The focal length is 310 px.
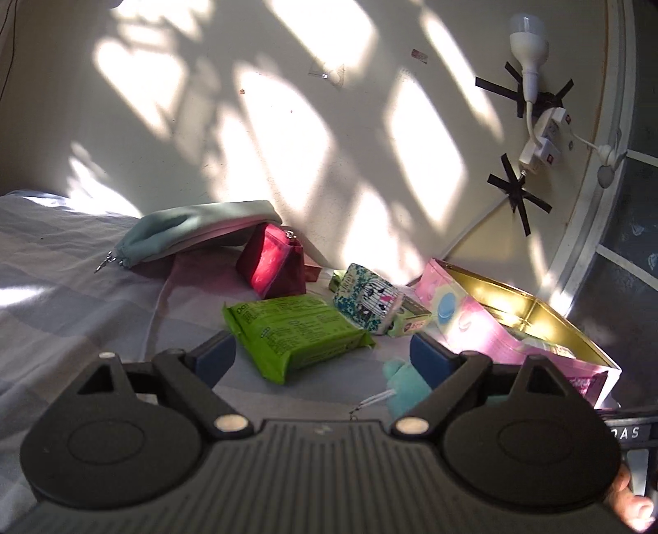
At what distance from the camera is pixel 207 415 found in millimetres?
62

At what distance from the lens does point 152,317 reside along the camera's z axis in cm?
22.5

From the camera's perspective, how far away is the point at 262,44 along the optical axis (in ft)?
1.157

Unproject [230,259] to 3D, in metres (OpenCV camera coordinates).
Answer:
(-0.119, -0.007, 0.395)

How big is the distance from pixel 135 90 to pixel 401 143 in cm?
42.4

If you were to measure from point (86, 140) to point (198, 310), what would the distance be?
36.0cm

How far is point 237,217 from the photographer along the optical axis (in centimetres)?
31.9

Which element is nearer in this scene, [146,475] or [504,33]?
[146,475]

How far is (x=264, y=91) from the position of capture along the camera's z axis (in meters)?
0.385

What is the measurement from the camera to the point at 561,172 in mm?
535

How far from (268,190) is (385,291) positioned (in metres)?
0.237

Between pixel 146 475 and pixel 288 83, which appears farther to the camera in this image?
pixel 288 83

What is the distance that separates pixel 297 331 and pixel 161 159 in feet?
1.109

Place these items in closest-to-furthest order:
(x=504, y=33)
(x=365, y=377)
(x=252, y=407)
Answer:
(x=252, y=407) < (x=365, y=377) < (x=504, y=33)

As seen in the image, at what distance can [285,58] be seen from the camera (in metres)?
0.369

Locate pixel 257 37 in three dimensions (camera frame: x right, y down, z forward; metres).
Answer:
(-0.092, -0.326, 0.346)

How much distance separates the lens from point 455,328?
37.2cm

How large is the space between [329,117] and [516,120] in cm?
38.2

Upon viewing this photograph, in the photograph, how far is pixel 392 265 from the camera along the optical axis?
0.543 m

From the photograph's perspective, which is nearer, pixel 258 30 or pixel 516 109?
pixel 258 30

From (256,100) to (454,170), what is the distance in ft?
1.143

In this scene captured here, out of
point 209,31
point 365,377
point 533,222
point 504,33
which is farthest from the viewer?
point 533,222

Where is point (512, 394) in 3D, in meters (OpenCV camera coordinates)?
(0.053, 0.036, 0.067)
